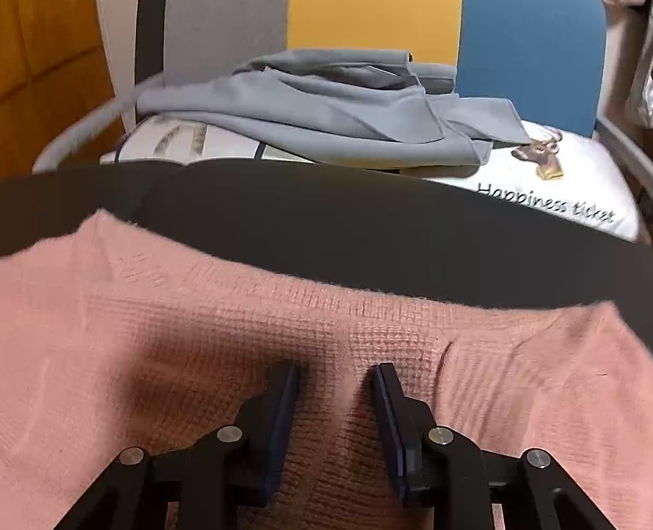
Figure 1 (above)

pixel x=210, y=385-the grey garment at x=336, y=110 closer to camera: pixel x=210, y=385
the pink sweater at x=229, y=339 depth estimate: 4.5 inches
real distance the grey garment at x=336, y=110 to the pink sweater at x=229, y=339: 19.0 inches
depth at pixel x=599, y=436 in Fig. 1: 3.8 inches
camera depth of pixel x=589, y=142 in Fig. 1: 20.5 inches
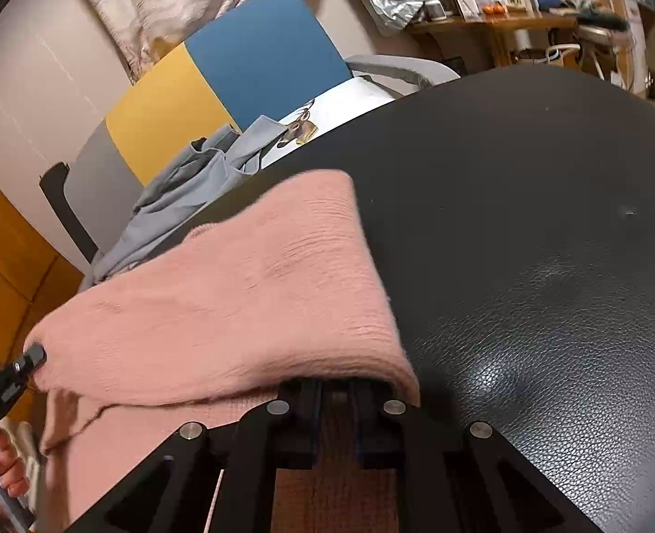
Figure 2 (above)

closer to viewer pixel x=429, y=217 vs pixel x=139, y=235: pixel x=429, y=217
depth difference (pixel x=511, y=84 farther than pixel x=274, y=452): 7.1 inches
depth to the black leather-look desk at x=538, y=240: 5.0 inches
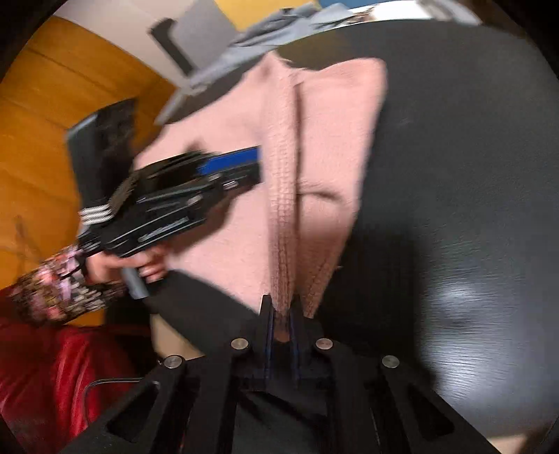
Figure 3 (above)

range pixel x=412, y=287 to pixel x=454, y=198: 2.8 inches
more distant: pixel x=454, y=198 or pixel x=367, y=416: pixel x=454, y=198
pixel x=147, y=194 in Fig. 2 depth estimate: 28.7 inches
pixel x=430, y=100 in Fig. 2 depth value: 11.4 inches
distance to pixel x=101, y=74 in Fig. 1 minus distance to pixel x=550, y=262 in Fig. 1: 30.5 inches
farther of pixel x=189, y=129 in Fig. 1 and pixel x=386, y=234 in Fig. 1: pixel x=189, y=129 in Fig. 1
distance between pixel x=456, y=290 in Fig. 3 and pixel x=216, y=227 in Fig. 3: 7.5 inches
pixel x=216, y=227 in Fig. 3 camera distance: 7.3 inches
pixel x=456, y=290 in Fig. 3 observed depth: 3.7 inches
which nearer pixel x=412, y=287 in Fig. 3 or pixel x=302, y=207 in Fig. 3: pixel x=412, y=287 in Fig. 3
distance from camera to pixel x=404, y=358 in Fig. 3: 3.8 inches
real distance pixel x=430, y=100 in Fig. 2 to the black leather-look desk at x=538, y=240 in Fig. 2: 9.9 inches
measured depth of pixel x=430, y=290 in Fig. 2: 5.7 inches
